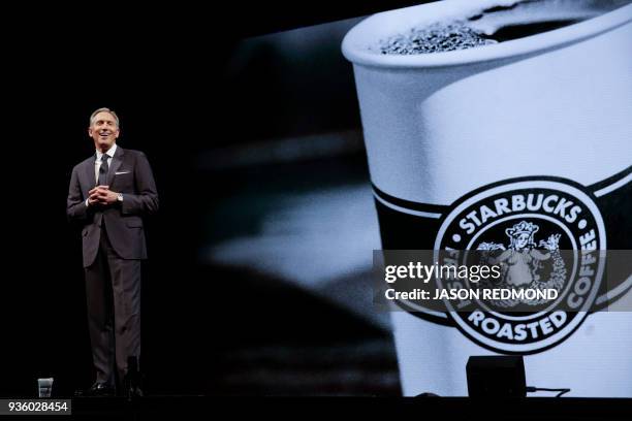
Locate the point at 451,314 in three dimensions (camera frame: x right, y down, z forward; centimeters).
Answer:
(50, 38, 604)

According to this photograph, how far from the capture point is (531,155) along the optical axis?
18.7ft

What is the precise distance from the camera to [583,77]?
17.9ft

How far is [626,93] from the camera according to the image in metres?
5.55

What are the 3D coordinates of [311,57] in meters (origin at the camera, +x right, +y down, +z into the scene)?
(-0.02, -0.63, 6.77)

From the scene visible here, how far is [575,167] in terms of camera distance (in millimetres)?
5551

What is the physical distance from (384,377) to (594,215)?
3.87 feet

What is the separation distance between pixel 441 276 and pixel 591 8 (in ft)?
3.71

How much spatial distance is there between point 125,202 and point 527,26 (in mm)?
1643

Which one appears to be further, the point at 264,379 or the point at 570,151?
the point at 264,379

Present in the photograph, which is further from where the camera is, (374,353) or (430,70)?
(374,353)

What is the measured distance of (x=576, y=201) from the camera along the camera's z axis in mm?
5668

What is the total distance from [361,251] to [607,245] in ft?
3.64

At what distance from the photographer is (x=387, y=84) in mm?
5613

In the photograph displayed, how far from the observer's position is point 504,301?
592cm

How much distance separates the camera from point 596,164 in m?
5.49

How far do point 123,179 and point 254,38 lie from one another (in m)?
0.98

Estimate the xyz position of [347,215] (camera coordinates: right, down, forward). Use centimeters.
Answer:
(12, 2, 651)

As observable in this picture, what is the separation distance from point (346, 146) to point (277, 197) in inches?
17.2

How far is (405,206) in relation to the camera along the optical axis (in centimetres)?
589
